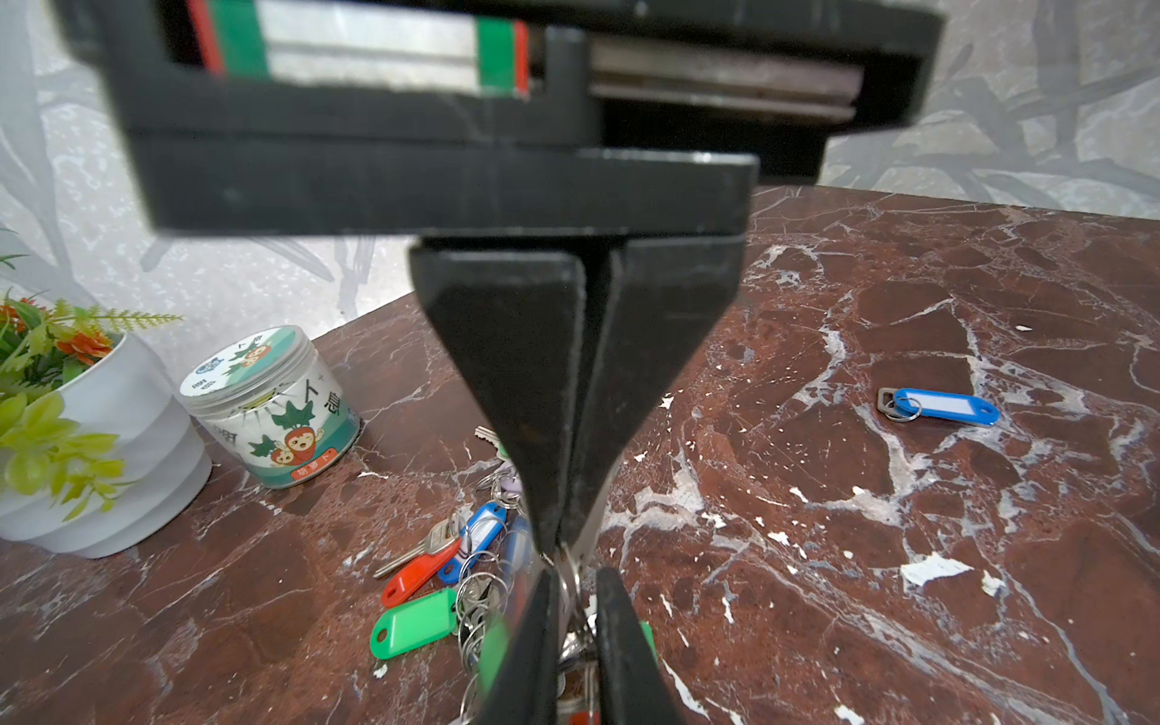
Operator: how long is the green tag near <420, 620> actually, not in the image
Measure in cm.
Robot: 4.6
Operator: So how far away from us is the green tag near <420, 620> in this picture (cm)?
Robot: 20.9
